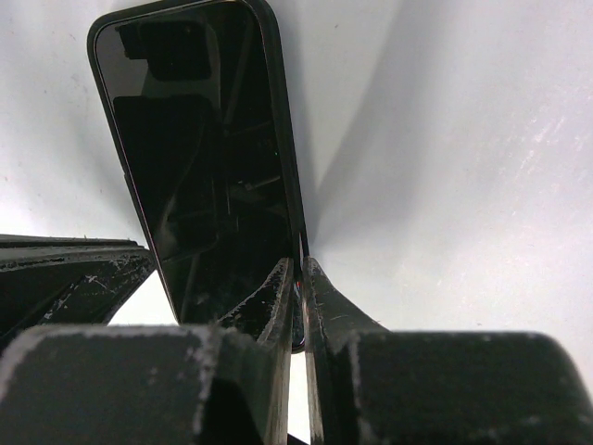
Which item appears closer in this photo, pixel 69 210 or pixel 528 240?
pixel 528 240

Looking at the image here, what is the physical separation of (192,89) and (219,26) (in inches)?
0.95

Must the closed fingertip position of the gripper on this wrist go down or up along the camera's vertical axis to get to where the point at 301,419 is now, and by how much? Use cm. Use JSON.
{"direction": "down", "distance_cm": 9.7}

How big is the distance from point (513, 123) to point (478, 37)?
0.029 meters

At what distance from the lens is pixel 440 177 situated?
12.8 cm

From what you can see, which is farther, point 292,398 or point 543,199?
point 292,398

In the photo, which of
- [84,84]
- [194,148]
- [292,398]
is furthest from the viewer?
[292,398]

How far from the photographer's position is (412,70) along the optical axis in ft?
0.389

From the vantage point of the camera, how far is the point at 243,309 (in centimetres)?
9.0

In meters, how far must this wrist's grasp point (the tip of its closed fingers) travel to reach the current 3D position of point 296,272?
0.006

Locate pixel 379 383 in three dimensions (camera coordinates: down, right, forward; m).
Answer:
(0.015, 0.008, 0.032)

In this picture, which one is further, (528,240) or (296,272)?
(296,272)

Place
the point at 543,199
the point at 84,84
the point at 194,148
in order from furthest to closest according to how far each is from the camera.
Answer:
the point at 84,84, the point at 194,148, the point at 543,199

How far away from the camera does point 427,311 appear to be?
0.491 ft

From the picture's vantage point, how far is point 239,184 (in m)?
0.144

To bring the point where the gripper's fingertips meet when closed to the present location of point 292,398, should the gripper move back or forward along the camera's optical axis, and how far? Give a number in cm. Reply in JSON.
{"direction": "forward", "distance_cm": 4.7}

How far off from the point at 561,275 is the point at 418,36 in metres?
0.098

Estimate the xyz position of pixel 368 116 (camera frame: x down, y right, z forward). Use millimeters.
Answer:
(-37, 26, 129)

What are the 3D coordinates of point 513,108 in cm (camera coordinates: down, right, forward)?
(-3.5, 7.0, 11.3)

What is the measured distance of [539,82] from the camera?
0.108 m

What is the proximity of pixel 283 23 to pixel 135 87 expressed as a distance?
0.061 metres

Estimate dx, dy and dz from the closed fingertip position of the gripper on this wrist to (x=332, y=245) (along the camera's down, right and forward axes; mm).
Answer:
(-6, 17, 4)

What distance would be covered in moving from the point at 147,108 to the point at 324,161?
7.2 centimetres

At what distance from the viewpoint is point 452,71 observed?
11.5 centimetres

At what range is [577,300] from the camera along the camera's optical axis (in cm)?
12.7

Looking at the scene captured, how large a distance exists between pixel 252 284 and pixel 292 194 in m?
0.049

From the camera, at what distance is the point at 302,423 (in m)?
0.202
